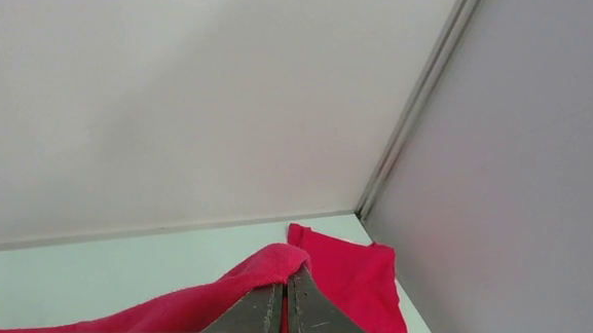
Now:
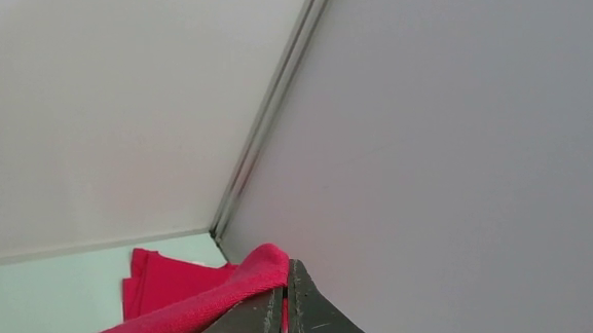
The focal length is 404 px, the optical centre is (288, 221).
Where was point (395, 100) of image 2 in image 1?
[573, 69]
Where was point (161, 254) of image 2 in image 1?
[314, 230]
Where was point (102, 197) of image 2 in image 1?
[267, 176]
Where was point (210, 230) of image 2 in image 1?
[355, 212]
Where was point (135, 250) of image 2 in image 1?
[291, 225]
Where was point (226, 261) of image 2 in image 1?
[372, 240]
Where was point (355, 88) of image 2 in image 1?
[522, 61]
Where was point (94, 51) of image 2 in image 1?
[274, 44]
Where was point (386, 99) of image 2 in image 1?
[562, 68]
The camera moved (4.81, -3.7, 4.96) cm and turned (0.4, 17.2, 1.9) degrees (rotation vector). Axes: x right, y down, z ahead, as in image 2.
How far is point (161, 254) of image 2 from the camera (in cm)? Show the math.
In image 1: (314, 230)
Lens distortion: small
With the camera's turn undone = (314, 230) rotated by (-0.4, -17.2, -1.9) degrees = (191, 234)
Parallax in x = 191 − 161 = 30 px
Pixels from centre = 191 − 288 = -97 px
Depth = (focal length × move right − pixels from centre × move ahead) / parallax = (404 × 4.81 − (-97) × 4.96) / 30 = (1943.24 − (-481.12)) / 30 = 2424.36 / 30 = 80.8 cm
